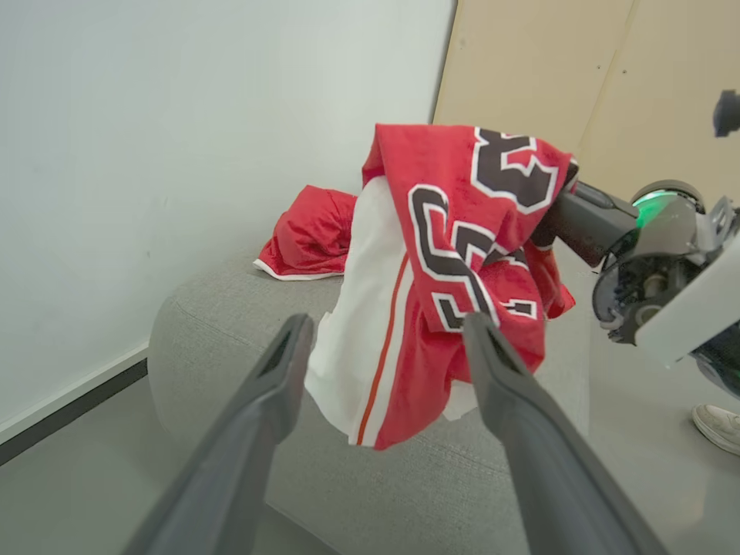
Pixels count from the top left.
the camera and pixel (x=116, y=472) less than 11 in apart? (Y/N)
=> N
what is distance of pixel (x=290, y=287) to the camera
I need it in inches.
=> 19.4
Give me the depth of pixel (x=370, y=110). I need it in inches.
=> 45.9
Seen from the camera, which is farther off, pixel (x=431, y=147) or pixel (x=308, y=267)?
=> pixel (x=308, y=267)
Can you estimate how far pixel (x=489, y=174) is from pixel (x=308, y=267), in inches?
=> 14.7
